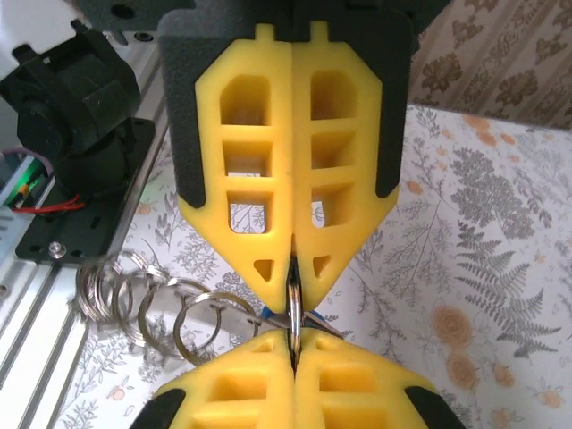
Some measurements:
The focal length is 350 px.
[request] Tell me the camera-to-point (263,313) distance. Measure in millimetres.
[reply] ~298mm
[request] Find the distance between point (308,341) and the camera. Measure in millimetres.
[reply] ~82mm
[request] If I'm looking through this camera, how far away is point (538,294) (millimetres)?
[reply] ~370mm
